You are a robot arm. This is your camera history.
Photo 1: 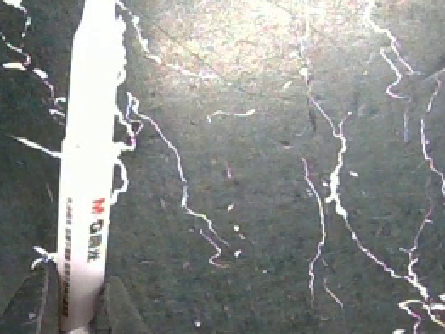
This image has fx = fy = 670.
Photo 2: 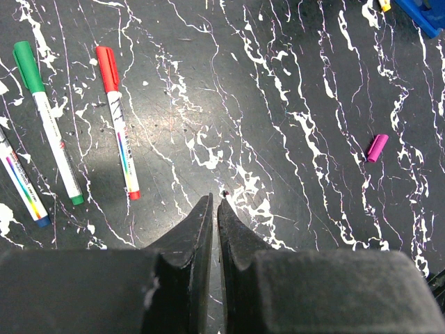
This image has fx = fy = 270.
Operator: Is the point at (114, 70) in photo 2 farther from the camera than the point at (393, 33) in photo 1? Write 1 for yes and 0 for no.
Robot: 1
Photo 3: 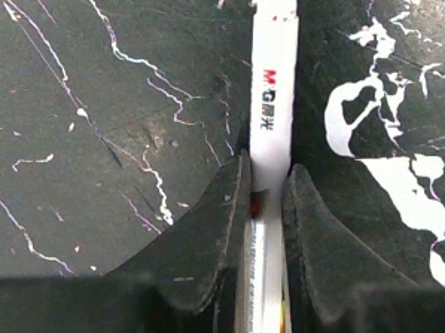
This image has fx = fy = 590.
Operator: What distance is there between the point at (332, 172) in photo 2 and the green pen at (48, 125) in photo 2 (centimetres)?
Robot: 31.8
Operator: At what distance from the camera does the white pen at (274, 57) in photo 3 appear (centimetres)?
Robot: 12.4
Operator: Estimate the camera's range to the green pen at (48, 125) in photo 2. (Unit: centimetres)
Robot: 22.7
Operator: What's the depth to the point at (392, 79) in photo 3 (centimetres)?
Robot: 13.3
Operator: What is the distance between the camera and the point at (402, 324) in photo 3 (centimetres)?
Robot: 3.3
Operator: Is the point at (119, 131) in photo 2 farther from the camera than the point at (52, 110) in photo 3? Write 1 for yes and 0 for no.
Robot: 1
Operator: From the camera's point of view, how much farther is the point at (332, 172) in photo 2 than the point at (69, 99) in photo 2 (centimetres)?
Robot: 10.8
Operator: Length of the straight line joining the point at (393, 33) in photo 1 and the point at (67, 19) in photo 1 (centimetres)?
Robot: 8.5
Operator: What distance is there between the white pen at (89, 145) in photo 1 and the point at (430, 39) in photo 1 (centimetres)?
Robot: 10.9
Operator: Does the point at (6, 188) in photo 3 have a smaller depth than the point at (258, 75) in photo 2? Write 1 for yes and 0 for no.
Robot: 1
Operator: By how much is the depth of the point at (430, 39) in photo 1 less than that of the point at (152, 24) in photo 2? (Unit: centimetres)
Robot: 7.5
